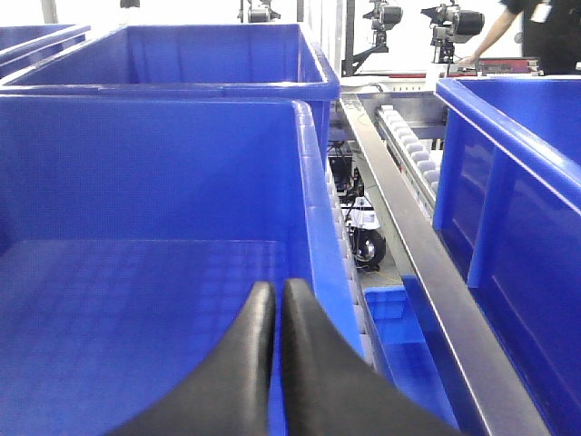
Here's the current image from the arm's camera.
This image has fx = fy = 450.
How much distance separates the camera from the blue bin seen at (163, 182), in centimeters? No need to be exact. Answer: 45cm
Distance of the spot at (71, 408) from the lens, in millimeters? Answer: 308mm
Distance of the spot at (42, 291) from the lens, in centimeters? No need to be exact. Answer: 42cm
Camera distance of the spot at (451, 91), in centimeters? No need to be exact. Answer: 42cm
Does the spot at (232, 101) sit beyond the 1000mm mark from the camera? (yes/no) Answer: no
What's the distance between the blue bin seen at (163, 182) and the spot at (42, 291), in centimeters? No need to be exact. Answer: 15cm
